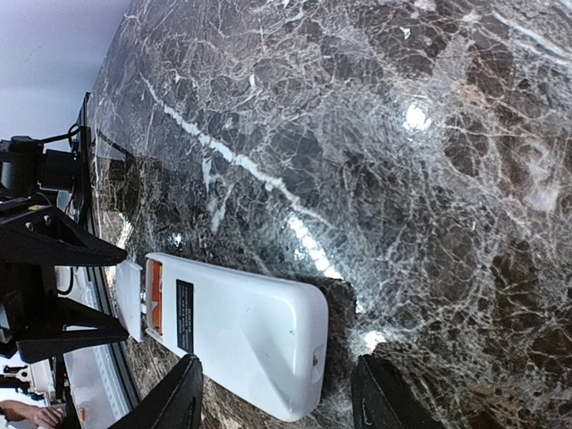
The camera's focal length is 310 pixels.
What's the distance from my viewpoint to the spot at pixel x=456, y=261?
8 cm.
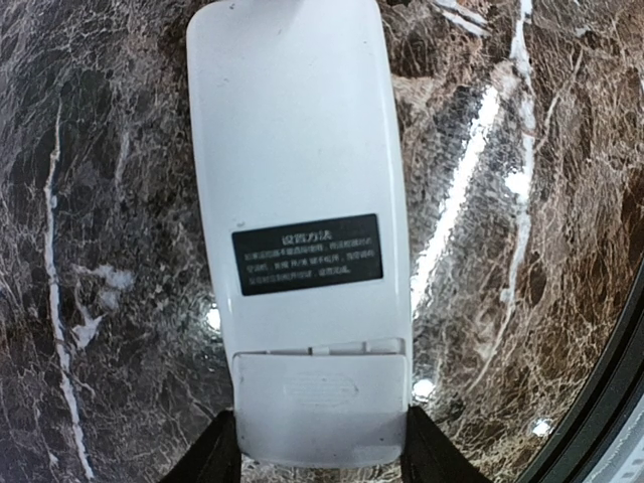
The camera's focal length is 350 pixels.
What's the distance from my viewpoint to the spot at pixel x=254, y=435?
9 cm.
